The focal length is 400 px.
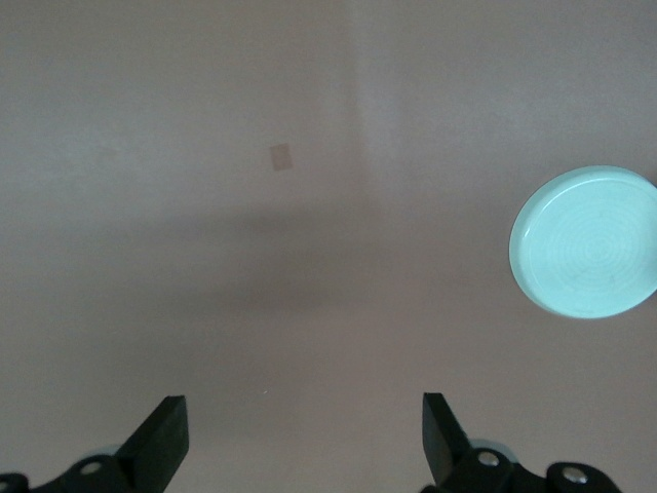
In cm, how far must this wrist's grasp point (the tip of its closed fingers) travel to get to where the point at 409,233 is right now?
34.3

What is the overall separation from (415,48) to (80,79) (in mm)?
402

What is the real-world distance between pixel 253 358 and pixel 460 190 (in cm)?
34.6

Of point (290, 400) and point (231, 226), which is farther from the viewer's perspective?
point (290, 400)

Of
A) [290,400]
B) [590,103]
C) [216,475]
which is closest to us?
[590,103]

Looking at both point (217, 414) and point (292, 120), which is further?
point (217, 414)

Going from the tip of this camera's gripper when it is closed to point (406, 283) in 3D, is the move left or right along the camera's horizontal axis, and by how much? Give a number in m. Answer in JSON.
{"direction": "right", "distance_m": 0.103}

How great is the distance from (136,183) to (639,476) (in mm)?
753

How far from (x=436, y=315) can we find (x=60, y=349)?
536 mm

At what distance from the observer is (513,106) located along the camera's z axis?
0.436 metres

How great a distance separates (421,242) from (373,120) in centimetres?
15.4

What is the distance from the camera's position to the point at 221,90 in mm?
467

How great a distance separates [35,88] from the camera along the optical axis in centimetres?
49.1

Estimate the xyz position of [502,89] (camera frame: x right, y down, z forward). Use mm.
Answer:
(187, -177, 433)

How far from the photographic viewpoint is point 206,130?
47.9 centimetres

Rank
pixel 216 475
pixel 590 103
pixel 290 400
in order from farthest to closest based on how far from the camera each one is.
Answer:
1. pixel 216 475
2. pixel 290 400
3. pixel 590 103

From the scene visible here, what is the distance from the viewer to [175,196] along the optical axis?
502 mm

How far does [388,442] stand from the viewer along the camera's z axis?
21.58 inches

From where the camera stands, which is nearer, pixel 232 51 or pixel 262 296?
pixel 232 51

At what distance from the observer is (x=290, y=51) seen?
44.8 centimetres

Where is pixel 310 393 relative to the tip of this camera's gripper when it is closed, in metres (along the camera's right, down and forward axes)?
(-0.019, 0.133, 0.380)

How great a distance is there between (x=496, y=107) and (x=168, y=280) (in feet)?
1.495

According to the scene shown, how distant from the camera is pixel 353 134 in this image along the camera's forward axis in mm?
461

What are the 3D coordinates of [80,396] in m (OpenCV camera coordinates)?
(-0.375, 0.218, 0.589)

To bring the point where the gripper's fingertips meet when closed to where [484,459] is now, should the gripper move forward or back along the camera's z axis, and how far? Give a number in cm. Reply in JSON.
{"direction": "back", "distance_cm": 6.2}

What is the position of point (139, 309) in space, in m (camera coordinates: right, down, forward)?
(-0.265, 0.081, 0.545)

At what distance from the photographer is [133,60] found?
1.540 feet
